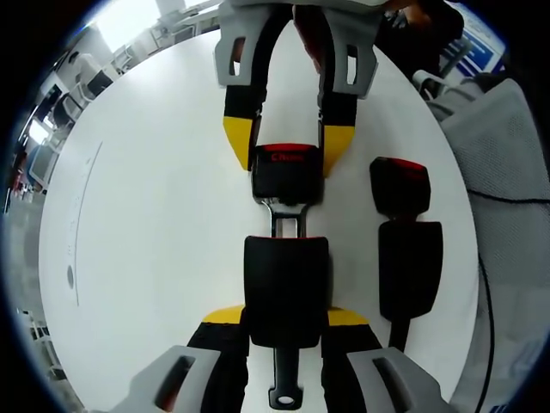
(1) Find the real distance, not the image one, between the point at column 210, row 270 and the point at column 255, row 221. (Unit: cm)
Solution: 5.4 centimetres
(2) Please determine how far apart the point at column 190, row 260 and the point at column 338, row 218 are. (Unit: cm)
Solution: 12.5 centimetres
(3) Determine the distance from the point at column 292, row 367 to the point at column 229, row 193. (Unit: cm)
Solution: 14.3 centimetres
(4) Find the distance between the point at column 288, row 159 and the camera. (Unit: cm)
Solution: 12.3 centimetres
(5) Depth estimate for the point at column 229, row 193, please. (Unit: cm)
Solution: 14.7 centimetres
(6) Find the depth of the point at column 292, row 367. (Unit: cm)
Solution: 9.4 centimetres
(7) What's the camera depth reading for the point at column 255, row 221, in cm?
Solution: 14.1 centimetres
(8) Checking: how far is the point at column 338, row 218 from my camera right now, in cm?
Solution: 13.9 centimetres
